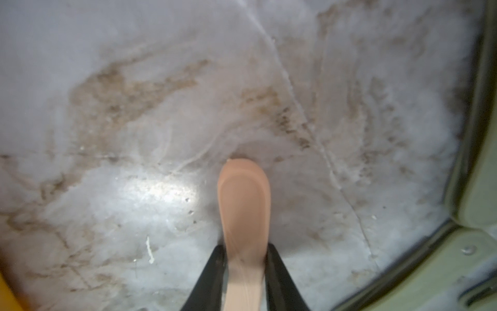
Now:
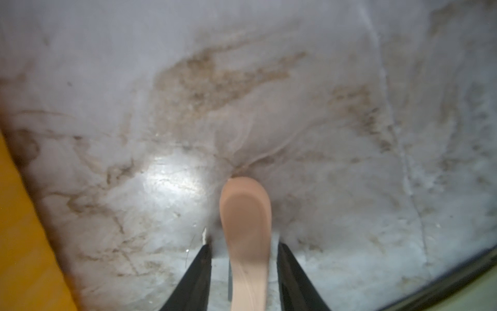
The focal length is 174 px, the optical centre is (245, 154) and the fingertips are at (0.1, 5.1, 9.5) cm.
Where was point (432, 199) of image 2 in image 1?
[362, 192]
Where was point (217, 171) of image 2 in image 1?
[148, 180]
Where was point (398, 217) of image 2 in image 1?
[333, 211]
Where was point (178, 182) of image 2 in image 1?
[112, 193]
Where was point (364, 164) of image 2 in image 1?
[288, 162]
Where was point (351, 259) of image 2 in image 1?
[297, 257]
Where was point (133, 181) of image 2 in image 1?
[67, 194]
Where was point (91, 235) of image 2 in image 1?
[36, 252]
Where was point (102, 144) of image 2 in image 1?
[30, 161]
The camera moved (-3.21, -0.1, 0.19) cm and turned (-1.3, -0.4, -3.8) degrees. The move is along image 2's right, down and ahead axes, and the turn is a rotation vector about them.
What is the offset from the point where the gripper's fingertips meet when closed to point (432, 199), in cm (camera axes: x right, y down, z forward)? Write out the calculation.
In image 1: (362, 192)
Lens distortion: small
With the camera's turn undone = (362, 192) rotated by (1.3, 0.4, 3.8) degrees = (361, 196)
Shift in x = 361 - 432 = -71 px
Pixels from centre = 361 - 245 = 116 px
Depth = (focal length · move right - pixels from centre · move ahead) / shift = (174 · (-3.21) - 116 · 0.19) / (-71) = (-558.54 - 22.04) / (-71) = -580.58 / (-71) = 8.2 cm
Right of the camera = (x - centre x) · depth / focal length = (432 - 245) · 8.2 / 174 = 8.8 cm
Down from the camera = (y - centre y) · depth / focal length = (199 - 154) · 8.2 / 174 = 2.1 cm
Offset = (right, down, depth) - fingertips = (8.8, 2.1, 8.2) - (0.1, 5.1, 9.5) = (8.7, -3.0, -1.3) cm
If I closed now, would that point be between the fingertips? no
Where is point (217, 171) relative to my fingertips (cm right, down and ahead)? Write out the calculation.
In image 1: (148, 180)
Lens distortion: small
With the camera's turn undone = (148, 180) rotated by (1.3, 0.4, 3.8) degrees = (148, 169)
Shift in x = 148 - 217 = -69 px
Pixels from centre = 148 - 245 = -97 px
Depth = (focal length · move right - pixels from centre · move ahead) / shift = (174 · (-3.21) - (-97) · 0.19) / (-69) = (-558.54 - (-18.43)) / (-69) = -540.11 / (-69) = 7.8 cm
Right of the camera = (x - centre x) · depth / focal length = (217 - 245) · 7.8 / 174 = -1.3 cm
Down from the camera = (y - centre y) · depth / focal length = (171 - 154) · 7.8 / 174 = 0.8 cm
Offset = (right, down, depth) - fingertips = (-1.3, 0.8, 7.8) - (0.1, 5.1, 9.5) = (-1.4, -4.3, -1.7) cm
If I closed now, would that point be between the fingertips? no
